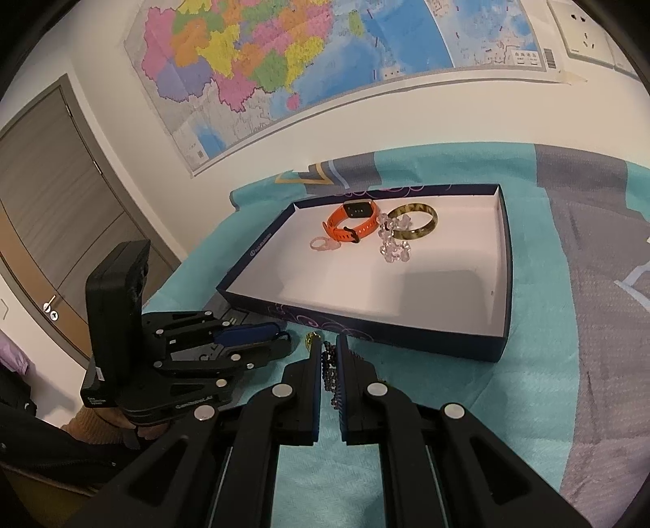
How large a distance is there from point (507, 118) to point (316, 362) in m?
0.371

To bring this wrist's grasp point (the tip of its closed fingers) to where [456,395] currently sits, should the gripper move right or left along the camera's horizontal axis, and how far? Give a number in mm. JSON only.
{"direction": "right", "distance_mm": 81}

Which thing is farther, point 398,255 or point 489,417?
point 398,255

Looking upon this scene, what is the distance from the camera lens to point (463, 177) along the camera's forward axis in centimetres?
29.8

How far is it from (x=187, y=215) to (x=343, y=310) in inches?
39.91

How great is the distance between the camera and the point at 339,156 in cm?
41.3

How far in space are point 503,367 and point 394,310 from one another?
0.328 feet

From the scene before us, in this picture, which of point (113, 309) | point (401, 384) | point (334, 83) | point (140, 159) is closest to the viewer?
point (113, 309)

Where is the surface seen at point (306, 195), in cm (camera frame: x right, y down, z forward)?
(-4.0, -17.5, 49.1)

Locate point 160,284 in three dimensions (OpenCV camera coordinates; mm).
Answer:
(-1002, 22, 1262)

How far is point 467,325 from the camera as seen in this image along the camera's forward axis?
159 mm

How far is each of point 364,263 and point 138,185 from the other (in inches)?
55.23

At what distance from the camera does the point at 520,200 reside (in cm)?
21.3

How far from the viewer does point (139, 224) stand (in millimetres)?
1117

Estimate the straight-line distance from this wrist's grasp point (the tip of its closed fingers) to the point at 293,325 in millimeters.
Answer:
111

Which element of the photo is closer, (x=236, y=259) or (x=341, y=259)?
(x=341, y=259)

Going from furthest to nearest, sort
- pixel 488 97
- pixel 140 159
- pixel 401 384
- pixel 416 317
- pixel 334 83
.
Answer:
pixel 140 159 > pixel 334 83 > pixel 488 97 > pixel 416 317 > pixel 401 384

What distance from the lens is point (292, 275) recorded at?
290 mm

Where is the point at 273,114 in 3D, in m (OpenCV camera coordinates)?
(-0.103, -0.324, 0.399)

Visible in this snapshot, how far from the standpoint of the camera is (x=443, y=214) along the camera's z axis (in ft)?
0.833

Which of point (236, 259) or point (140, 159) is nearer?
point (236, 259)

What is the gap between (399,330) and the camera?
6.05 inches

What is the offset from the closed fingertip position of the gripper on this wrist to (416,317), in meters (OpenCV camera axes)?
(0.069, -0.008, 0.055)

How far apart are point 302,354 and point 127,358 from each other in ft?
0.461

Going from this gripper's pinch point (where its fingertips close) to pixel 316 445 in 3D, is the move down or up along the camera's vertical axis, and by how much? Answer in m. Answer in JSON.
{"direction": "down", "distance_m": 0.077}

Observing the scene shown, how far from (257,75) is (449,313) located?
0.494 metres

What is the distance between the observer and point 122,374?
0.112 meters
